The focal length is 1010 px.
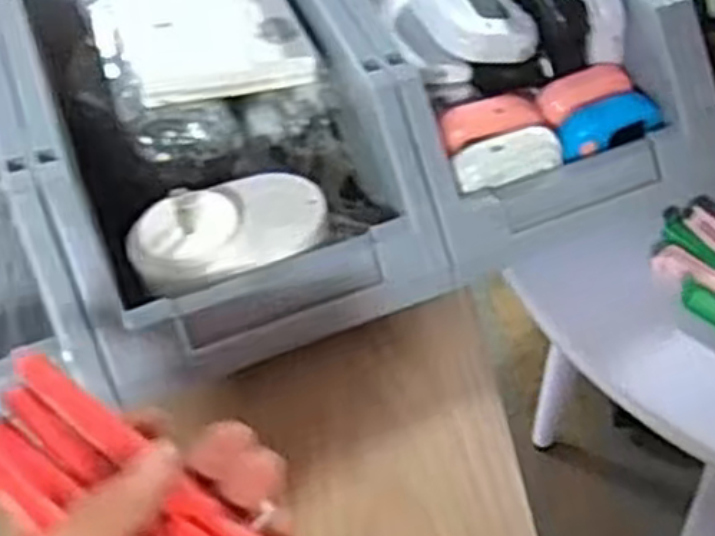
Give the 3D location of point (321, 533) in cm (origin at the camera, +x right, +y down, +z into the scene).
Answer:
(-1.2, 11.4, 46.1)

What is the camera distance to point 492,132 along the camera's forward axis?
508 mm

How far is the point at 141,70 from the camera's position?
1.698 ft

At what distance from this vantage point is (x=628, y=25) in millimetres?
526

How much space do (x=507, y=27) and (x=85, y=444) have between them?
0.974 ft

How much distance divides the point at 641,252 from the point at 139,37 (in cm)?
28.3

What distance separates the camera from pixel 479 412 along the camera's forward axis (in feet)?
1.60

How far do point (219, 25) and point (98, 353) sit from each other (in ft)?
0.58

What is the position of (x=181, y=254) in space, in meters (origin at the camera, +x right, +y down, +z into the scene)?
(-0.076, -0.008, 0.487)

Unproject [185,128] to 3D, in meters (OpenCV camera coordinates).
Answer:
(-0.079, -0.068, 0.512)

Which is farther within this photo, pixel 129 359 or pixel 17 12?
pixel 17 12

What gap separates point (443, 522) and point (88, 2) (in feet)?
1.06

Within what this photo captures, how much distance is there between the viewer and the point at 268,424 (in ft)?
1.64

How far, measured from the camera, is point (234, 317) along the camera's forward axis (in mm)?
479

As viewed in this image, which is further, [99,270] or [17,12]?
[17,12]

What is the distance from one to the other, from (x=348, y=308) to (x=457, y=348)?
6.3 cm

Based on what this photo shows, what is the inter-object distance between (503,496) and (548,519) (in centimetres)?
84.4

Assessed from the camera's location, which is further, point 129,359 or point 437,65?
point 437,65

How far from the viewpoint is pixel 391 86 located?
478 millimetres

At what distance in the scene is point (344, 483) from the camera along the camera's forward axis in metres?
0.47

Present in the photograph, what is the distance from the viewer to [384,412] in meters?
0.50
